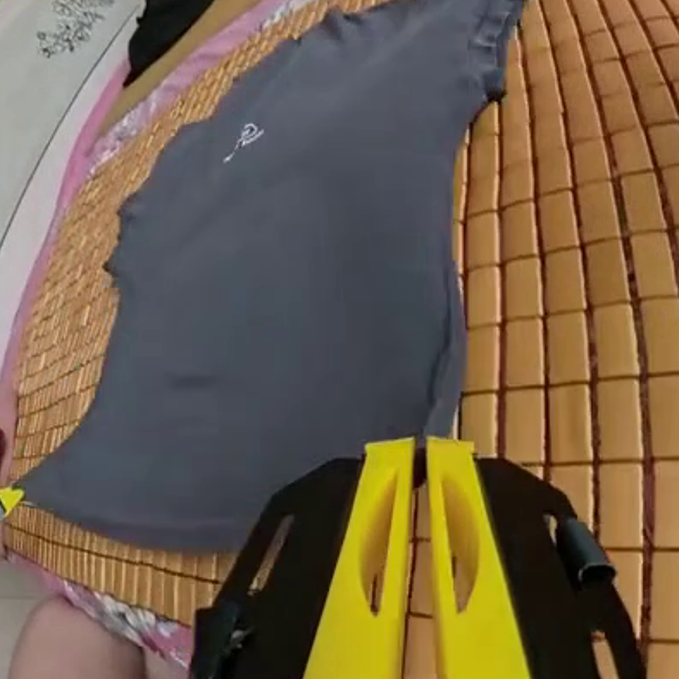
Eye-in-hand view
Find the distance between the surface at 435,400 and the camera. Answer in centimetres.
Depth: 26.2 cm.

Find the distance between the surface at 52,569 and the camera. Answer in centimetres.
Depth: 56.1 cm.

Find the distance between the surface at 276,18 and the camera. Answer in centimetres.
Depth: 77.7 cm.

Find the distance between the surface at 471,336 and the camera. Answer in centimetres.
Depth: 27.8 cm.

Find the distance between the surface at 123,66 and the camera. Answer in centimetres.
Depth: 149.6 cm.

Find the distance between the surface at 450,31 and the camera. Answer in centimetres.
Depth: 39.1 cm.

